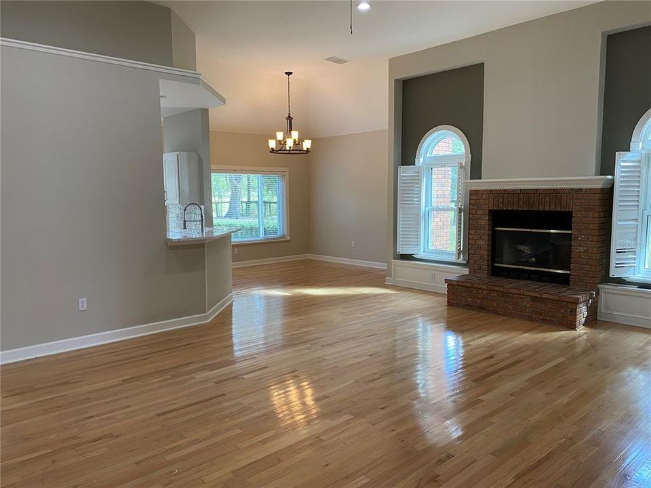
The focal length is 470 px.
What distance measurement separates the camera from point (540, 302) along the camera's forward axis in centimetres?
520

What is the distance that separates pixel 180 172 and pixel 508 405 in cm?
469

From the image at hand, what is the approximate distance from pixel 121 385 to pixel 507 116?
5266 millimetres

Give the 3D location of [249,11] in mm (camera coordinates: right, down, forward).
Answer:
(-828, -2543, 5141)

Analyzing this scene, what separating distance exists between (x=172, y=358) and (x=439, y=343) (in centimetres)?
249

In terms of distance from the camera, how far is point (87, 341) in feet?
14.7

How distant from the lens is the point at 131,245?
4.70 m

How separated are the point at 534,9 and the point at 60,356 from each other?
6033mm

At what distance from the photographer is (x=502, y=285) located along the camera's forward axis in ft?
18.3

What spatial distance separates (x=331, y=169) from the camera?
33.1ft

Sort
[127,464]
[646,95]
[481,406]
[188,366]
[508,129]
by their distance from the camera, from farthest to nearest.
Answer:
1. [508,129]
2. [646,95]
3. [188,366]
4. [481,406]
5. [127,464]

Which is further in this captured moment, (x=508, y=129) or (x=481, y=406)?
(x=508, y=129)

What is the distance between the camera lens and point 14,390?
3518 millimetres

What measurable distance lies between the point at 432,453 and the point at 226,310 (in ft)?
12.4

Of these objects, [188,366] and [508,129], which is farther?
[508,129]

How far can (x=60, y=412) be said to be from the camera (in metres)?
3.17

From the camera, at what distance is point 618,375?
12.1 ft

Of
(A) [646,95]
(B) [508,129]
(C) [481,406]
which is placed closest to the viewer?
(C) [481,406]

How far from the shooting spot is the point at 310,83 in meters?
8.99

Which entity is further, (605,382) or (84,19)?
(84,19)

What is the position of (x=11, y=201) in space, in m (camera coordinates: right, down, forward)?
(-2.66, -0.36, 3.98)

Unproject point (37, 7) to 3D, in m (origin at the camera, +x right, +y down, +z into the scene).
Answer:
(-2.52, -2.07, 4.11)

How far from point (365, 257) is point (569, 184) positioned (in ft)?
15.7
